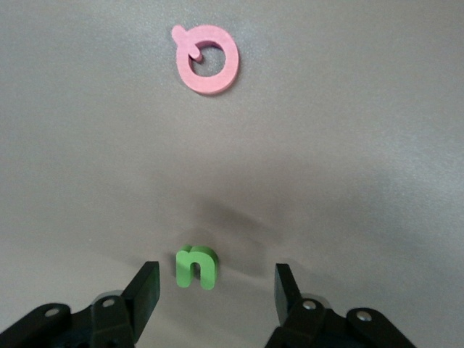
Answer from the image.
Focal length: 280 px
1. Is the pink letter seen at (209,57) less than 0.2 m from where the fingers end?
Yes
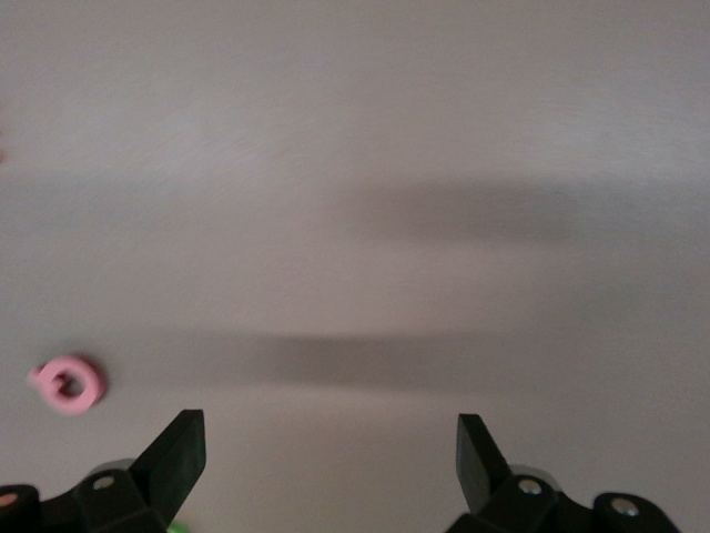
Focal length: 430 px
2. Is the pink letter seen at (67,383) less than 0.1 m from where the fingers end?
No
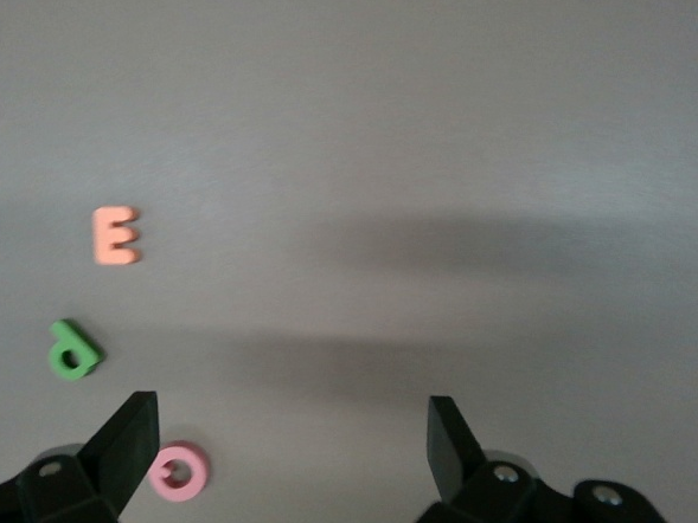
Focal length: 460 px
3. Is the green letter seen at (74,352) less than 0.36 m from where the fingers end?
Yes
